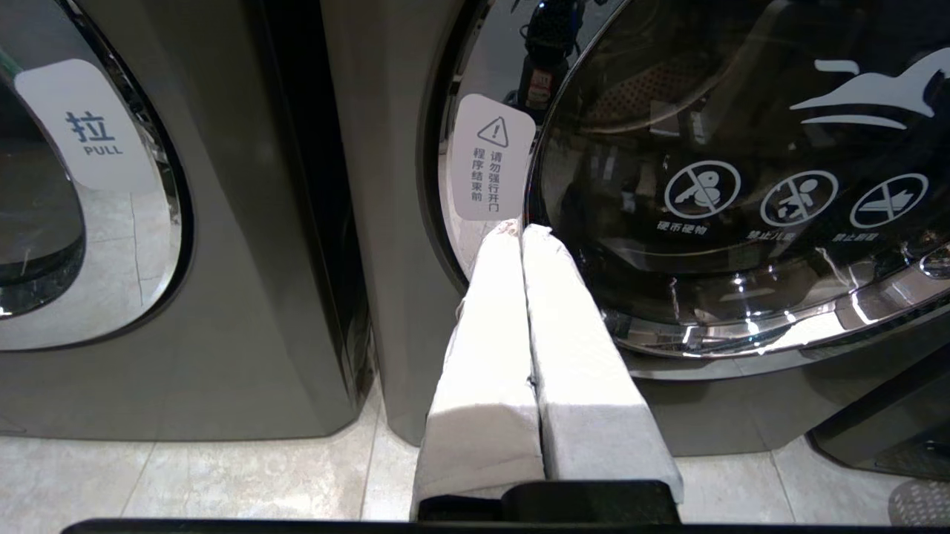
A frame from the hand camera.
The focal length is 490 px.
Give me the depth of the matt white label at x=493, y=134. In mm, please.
315 mm.

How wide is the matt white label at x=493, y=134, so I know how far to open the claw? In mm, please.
52 mm.

